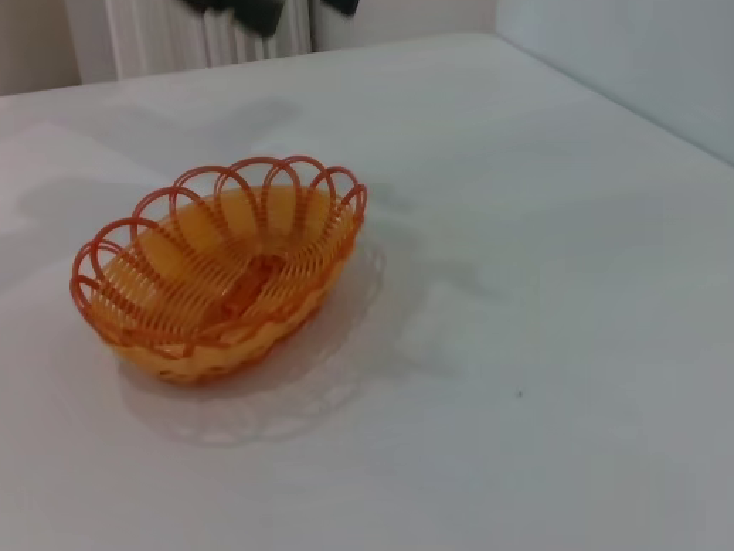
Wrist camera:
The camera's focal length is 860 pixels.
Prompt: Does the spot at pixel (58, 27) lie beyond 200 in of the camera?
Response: no

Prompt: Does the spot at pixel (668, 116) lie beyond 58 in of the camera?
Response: no

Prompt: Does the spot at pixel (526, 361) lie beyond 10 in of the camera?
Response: yes

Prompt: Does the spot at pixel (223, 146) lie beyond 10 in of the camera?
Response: yes

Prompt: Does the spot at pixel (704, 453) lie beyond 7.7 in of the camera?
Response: yes

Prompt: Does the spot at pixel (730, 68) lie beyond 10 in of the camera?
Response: yes

